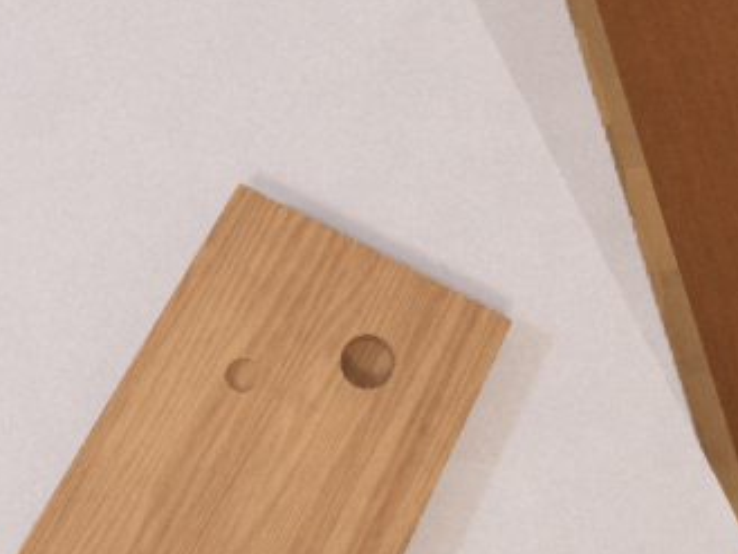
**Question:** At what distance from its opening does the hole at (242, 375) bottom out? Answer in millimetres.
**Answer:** ~4 millimetres

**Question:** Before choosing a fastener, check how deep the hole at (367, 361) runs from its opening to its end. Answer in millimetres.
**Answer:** ~14 millimetres

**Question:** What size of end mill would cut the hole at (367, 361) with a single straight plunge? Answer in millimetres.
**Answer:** ~22 millimetres

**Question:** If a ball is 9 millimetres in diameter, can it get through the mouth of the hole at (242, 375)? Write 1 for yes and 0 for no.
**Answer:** 1

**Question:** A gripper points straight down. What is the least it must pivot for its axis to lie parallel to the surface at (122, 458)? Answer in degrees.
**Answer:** ~90 degrees

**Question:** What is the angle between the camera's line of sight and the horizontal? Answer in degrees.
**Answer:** ~75 degrees

